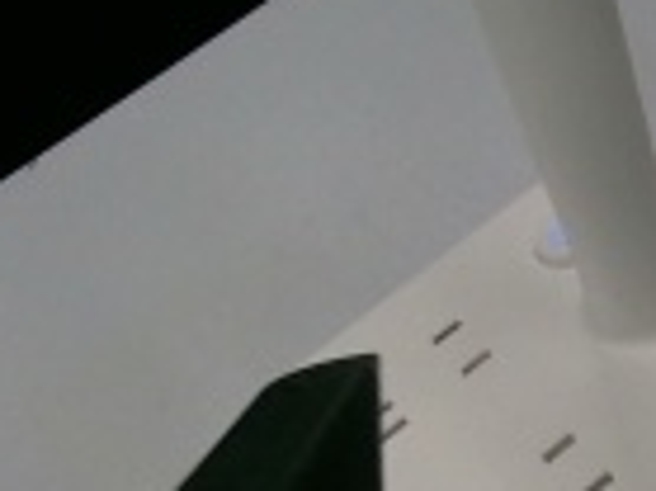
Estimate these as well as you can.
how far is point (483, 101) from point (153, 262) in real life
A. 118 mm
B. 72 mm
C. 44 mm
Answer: A. 118 mm
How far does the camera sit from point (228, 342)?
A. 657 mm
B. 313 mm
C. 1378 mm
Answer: B. 313 mm
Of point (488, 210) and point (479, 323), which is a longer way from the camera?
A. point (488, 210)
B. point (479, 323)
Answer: A. point (488, 210)
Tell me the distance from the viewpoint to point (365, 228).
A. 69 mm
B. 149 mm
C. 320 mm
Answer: C. 320 mm
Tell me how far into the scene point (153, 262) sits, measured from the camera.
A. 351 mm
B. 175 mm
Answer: A. 351 mm
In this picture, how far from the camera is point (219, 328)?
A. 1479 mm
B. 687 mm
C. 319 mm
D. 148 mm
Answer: C. 319 mm
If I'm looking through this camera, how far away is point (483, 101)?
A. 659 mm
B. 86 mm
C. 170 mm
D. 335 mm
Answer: D. 335 mm
